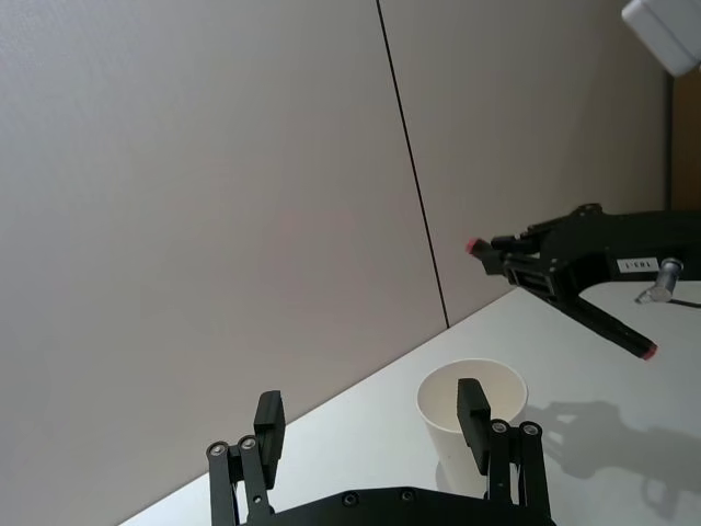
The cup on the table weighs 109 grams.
Input: Estimate the camera's range to the spot at pixel (597,318). Report lengths in cm. Just the number.
Output: 28.1
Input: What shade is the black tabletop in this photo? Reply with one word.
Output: White
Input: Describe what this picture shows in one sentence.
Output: A white cup stands on a white table beside a plain wall, with a black gripper in the foreground and another black gripper with red tips reaching in from the right.
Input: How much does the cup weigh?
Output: The cup weighs 109 grams.
Input: depth from camera for point (195,117)
Report lengths in cm. Just the number.
Output: 41.7
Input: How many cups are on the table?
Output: There is one cup on the table.
